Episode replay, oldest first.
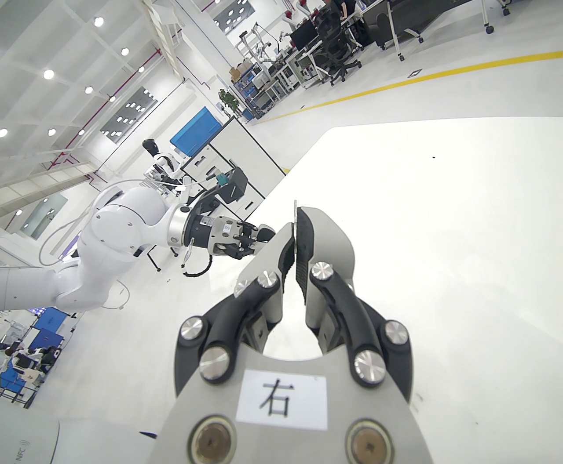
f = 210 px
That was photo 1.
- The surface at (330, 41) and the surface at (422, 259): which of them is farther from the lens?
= surface at (330, 41)
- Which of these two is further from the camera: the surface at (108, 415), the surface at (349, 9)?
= surface at (349, 9)
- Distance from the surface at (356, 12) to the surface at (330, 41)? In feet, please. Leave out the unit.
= 2.2
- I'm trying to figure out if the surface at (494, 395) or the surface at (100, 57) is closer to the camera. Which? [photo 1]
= surface at (494, 395)
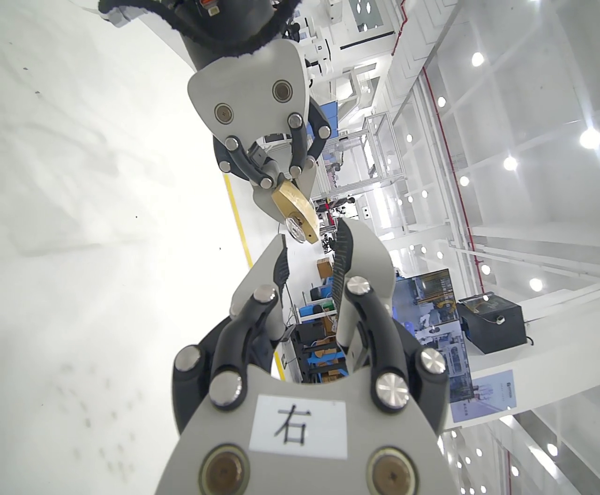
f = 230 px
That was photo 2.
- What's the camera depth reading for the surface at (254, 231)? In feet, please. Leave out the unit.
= 8.9
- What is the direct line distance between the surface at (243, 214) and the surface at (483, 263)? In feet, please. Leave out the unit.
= 19.9
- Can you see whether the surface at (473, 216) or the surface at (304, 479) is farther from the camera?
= surface at (473, 216)
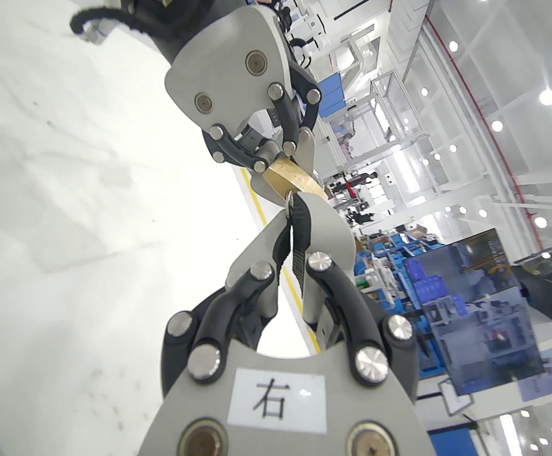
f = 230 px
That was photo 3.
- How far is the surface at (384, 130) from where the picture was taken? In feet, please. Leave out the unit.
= 10.8
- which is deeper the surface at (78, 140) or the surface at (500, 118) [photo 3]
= surface at (500, 118)
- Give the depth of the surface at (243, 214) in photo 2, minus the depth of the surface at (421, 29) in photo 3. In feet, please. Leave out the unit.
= -6.7
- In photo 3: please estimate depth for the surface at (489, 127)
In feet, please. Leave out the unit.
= 14.6
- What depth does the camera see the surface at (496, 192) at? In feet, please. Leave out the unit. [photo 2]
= 15.7
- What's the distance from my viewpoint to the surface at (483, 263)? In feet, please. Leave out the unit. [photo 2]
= 18.3
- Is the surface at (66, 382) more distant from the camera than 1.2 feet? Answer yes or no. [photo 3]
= no
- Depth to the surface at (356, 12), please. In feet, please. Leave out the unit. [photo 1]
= 11.7
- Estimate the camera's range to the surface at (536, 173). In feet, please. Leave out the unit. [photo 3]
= 12.7
